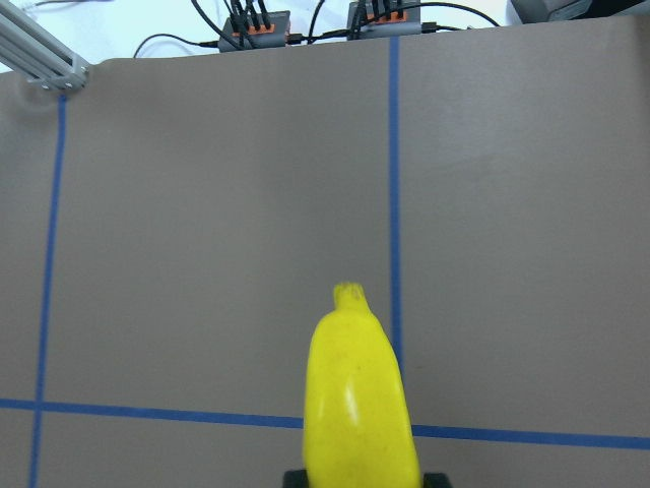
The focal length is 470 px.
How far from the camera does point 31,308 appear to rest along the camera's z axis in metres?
0.538

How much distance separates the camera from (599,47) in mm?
455

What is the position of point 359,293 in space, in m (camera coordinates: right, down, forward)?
(0.014, 0.021, 0.197)

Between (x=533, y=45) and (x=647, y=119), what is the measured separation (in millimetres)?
128

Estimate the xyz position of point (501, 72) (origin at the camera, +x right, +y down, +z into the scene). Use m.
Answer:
(0.177, -0.170, 0.471)

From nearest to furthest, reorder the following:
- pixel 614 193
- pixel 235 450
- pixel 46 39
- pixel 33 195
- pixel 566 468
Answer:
pixel 566 468, pixel 614 193, pixel 235 450, pixel 46 39, pixel 33 195

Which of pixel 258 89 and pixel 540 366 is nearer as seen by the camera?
pixel 540 366

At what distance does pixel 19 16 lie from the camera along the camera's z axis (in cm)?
47.1

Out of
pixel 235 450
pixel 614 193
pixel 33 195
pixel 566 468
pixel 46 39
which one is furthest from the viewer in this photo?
pixel 33 195

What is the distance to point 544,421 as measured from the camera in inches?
16.23

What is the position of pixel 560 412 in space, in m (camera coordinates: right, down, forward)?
(0.206, 0.149, 0.411)

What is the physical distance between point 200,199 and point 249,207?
5.8 cm

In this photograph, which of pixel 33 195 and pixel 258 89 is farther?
pixel 33 195

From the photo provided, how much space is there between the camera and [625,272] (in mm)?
419

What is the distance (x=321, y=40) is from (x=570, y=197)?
1.185 feet

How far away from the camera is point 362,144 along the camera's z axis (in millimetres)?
489

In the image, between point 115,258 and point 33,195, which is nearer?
point 115,258

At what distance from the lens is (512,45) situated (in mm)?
472

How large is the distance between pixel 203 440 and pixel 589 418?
0.361 m

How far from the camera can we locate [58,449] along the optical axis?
50.2 cm

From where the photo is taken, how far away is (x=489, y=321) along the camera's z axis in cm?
43.6

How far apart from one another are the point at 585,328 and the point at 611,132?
18.6cm

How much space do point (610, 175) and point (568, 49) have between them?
13.3 cm
